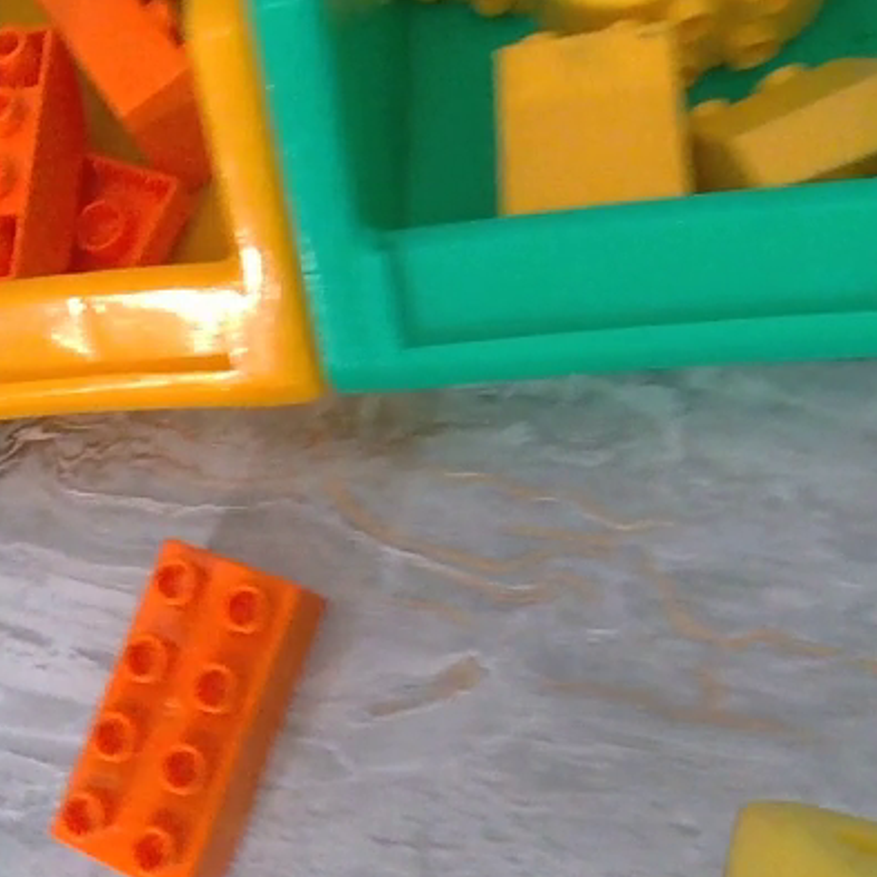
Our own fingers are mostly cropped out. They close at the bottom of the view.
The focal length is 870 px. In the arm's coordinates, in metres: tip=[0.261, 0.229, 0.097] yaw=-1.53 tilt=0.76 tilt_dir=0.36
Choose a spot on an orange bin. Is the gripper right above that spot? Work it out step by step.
Orange bin: pixel (47, 355)
Going straight down, the gripper lands at: (470, 810)
Error right in the picture ≈ -0.072 m
Error up in the picture ≈ 0.089 m
Picture right, in the arm's axes = (cos(yaw), sin(yaw)) = (cos(-1.53), sin(-1.53)) = (0.041, -0.999)
Picture up, in the arm's axes = (-sin(yaw), cos(yaw)) = (0.999, 0.041)
Move = error right × picture right + error up × picture up = -0.072 × (0.041, -0.999) + 0.089 × (0.999, 0.041) = (0.086, 0.076) m
Goal = tip + move = (0.261, 0.229) + (0.086, 0.076) = (0.347, 0.305) m
Length of the move = √(0.086² + 0.076²) = 0.115 m
Lined up (within 0.02 m)? 0.115 ≥ 0.02, so no
